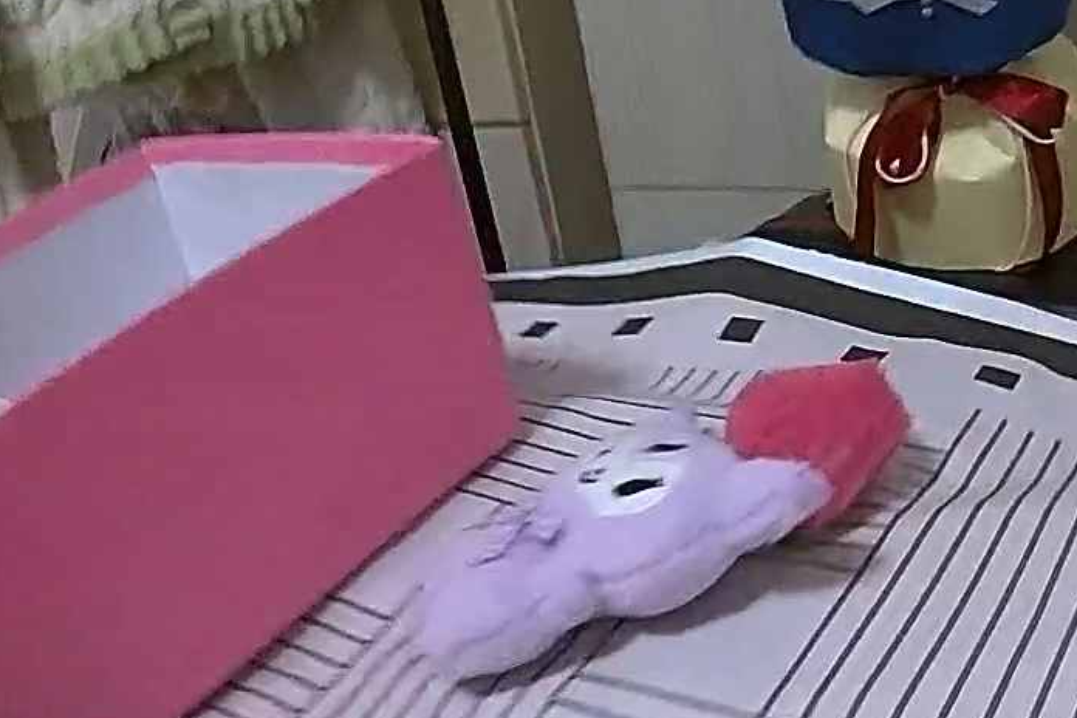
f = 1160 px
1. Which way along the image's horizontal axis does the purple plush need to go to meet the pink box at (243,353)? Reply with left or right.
left
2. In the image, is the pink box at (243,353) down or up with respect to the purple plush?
up
